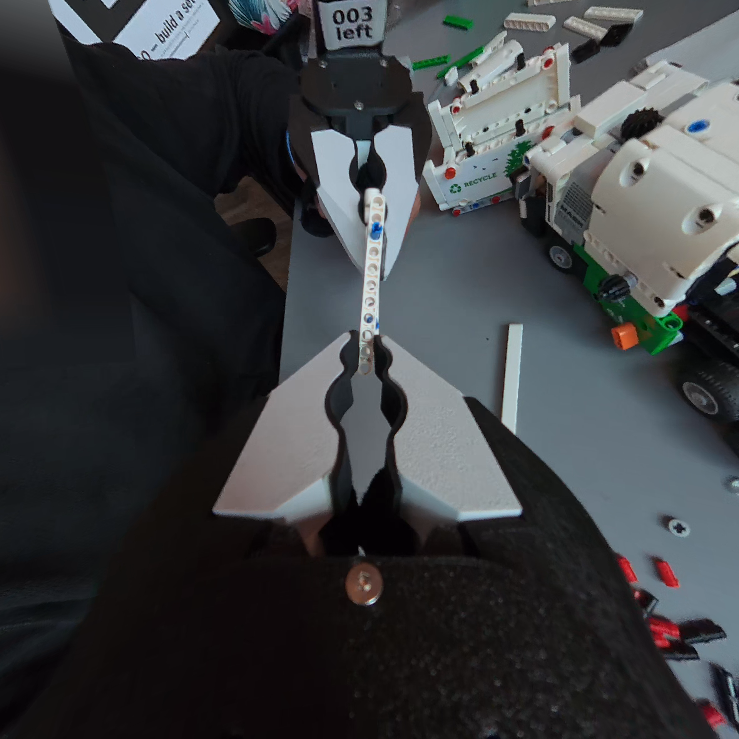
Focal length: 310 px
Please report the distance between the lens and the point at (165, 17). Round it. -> 0.44 m
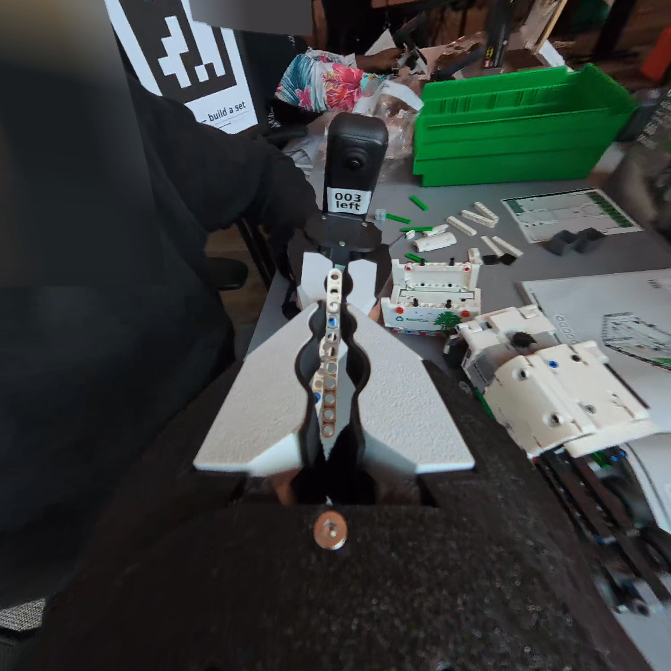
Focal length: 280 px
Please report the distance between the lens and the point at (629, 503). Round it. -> 0.19 m
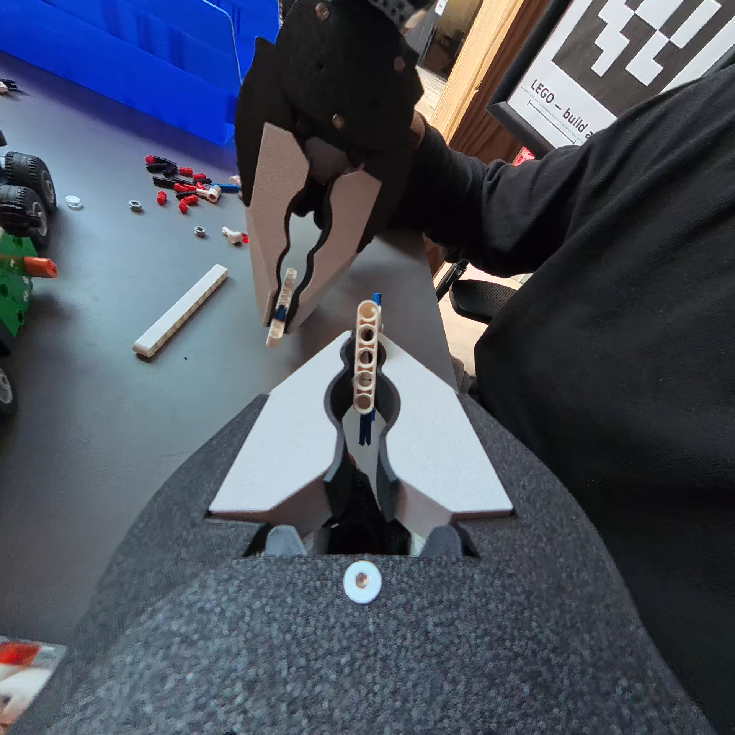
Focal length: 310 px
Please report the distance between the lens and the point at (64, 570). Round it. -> 0.11 m
